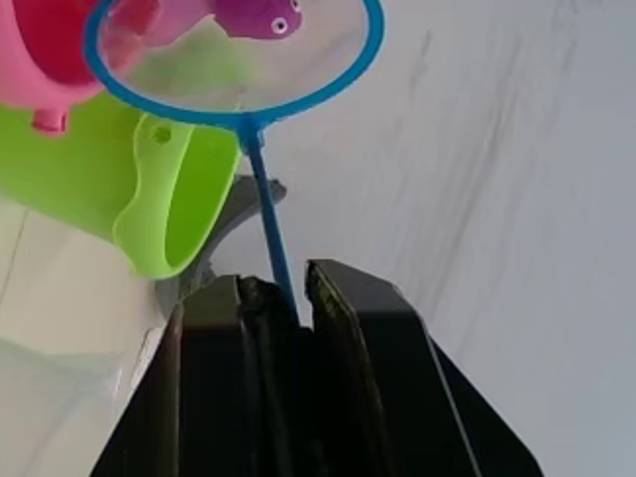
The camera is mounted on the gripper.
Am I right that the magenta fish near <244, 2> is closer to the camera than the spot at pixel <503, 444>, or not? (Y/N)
N
